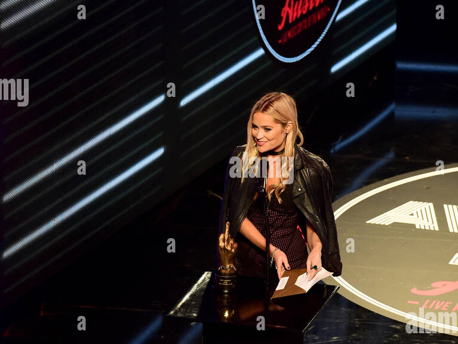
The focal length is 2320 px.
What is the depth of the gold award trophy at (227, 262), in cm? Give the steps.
Endpoints: (227, 222), (225, 294)
Real size ~ 27.4 cm
Size in the image = sqrt((227 - 225)**2 + (294 - 222)**2) = 72 px
Depth = focal length * real size / size in the image = 2320 * 27.4 / 72 = 882.9 cm
